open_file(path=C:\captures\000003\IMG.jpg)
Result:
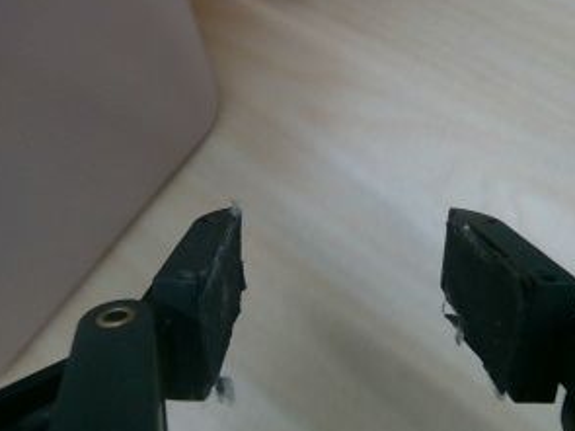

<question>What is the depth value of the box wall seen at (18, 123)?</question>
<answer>0.102 m</answer>
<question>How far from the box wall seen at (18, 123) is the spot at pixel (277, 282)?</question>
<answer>0.092 m</answer>
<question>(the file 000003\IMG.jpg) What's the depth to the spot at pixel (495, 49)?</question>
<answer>0.182 m</answer>
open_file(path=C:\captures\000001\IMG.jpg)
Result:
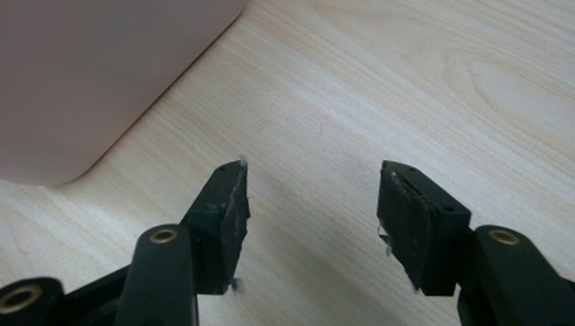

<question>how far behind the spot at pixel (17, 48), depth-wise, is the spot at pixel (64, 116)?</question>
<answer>0.024 m</answer>
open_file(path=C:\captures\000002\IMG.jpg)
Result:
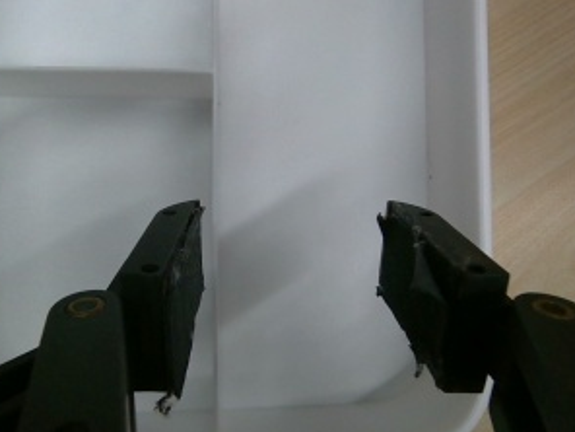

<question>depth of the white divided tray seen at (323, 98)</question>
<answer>0.149 m</answer>
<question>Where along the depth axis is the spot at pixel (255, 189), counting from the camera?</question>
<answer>0.145 m</answer>
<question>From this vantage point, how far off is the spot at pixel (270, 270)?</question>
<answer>0.145 m</answer>
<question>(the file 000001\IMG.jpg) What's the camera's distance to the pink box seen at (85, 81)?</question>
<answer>0.108 m</answer>
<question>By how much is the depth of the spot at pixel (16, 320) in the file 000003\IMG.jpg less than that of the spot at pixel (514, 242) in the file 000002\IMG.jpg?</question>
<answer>0.021 m</answer>
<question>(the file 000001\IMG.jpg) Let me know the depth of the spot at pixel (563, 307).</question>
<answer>0.049 m</answer>
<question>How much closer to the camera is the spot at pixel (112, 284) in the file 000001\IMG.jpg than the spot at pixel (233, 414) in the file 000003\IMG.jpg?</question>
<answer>0.079 m</answer>
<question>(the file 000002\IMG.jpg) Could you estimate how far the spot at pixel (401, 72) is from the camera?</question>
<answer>0.154 m</answer>
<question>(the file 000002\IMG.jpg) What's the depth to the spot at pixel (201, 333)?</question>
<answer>0.142 m</answer>
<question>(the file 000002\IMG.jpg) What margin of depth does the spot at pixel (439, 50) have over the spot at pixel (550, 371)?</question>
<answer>0.089 m</answer>
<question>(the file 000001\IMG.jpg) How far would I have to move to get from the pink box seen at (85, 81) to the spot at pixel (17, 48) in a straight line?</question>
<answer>0.023 m</answer>
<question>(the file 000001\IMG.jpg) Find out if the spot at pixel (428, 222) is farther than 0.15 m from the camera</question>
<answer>no</answer>
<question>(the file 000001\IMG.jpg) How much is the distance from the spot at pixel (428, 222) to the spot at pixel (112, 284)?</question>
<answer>0.071 m</answer>
